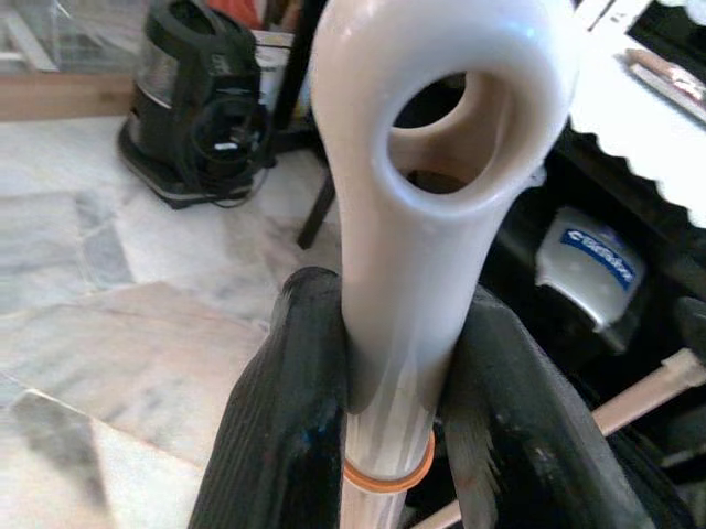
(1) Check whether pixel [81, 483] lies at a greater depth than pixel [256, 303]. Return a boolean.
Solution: false
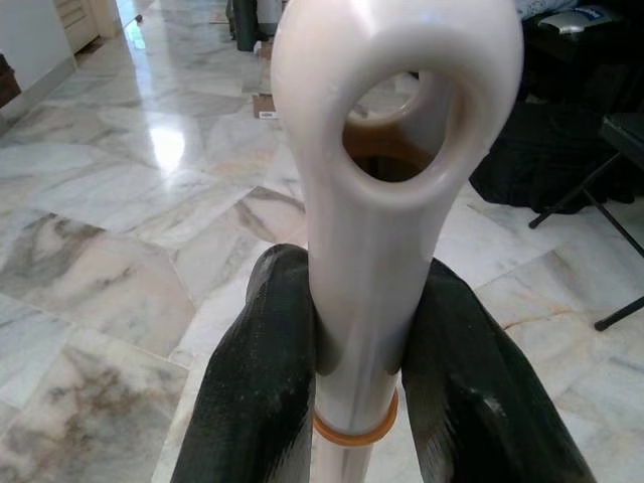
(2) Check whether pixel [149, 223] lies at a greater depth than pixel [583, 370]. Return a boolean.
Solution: true
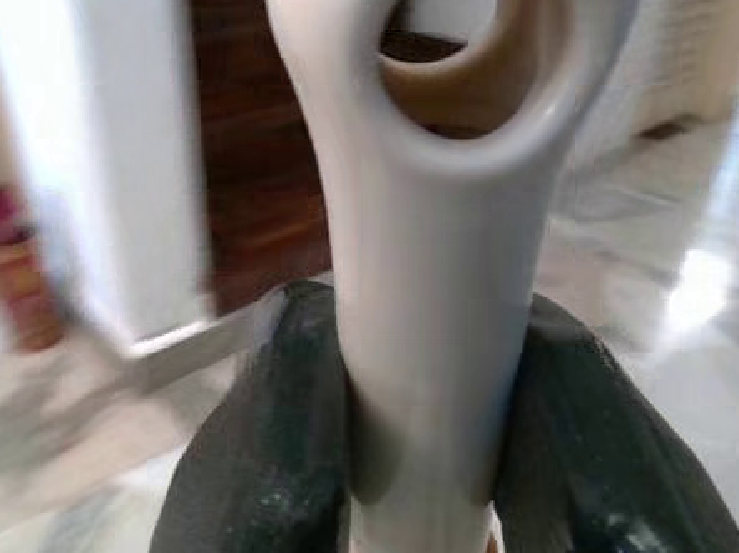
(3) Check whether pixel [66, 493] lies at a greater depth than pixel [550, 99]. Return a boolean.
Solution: true
